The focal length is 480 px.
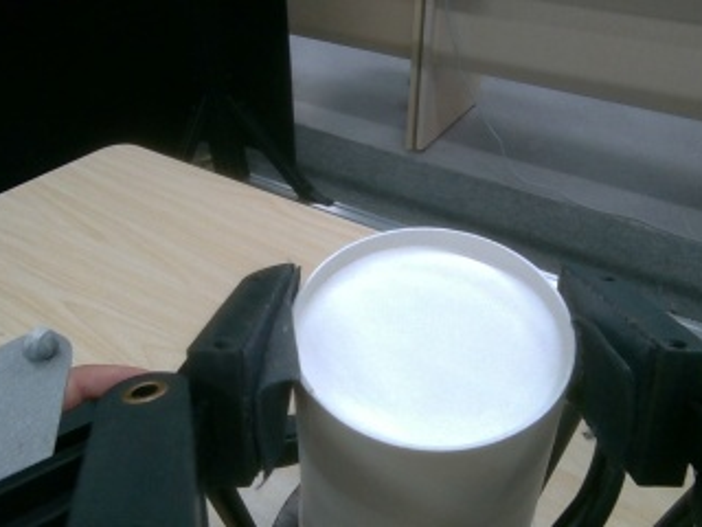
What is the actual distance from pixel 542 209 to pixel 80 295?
1375 mm

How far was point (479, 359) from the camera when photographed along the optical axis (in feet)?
0.27

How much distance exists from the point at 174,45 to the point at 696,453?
126.6 centimetres

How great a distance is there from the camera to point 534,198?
4.832ft

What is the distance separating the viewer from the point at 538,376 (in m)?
0.08

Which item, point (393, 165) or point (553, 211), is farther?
point (393, 165)

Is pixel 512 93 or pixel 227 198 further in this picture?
pixel 512 93

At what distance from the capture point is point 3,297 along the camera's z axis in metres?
0.32

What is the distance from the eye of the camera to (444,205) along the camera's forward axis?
1.55 metres

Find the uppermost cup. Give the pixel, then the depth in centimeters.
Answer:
[435, 354], 8.3 centimeters

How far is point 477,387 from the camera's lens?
77mm

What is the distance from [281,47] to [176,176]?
0.91m

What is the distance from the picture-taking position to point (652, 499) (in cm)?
21.6

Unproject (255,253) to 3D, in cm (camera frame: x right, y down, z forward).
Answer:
(-6.8, -0.7, 34.7)

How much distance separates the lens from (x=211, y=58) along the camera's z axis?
1.23 meters

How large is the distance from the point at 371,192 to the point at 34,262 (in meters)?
1.31

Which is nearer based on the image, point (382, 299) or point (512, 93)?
point (382, 299)

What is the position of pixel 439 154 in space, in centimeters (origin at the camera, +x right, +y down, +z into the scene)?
(32.2, -39.2, 170.6)
